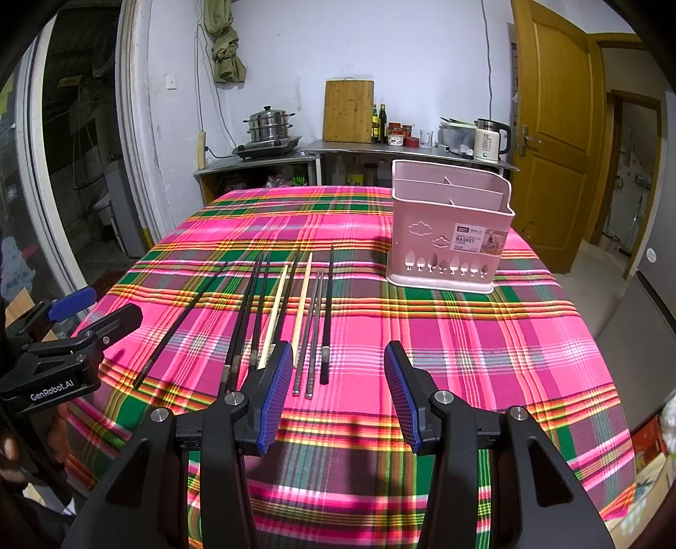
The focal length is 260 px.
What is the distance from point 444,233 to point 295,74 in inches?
68.38

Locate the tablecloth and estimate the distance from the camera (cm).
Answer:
[486, 338], 24.2 cm

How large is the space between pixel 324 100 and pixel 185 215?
114.7 centimetres

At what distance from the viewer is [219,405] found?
7.0 cm

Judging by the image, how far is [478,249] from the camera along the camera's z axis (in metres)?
0.272

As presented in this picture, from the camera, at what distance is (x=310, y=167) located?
1263 mm

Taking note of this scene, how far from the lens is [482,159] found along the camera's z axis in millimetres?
1085

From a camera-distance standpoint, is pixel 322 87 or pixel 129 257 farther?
pixel 129 257

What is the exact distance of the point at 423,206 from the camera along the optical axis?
0.258 meters

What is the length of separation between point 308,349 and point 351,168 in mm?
1533

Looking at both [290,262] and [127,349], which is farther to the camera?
[290,262]

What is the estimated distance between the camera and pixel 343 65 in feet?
4.067

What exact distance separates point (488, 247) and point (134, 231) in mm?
2141

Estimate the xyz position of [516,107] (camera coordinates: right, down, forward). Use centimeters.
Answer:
(116.9, -115.2, 108.4)

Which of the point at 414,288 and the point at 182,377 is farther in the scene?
the point at 414,288

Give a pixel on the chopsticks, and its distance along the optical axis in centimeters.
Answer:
[275,313], 28.7 centimeters

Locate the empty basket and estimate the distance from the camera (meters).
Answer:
[448, 237], 0.273 meters

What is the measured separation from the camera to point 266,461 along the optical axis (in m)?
0.157

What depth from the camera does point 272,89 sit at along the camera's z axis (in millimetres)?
1375

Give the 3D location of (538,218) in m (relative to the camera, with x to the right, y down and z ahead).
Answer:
(1.320, -0.429, 1.285)
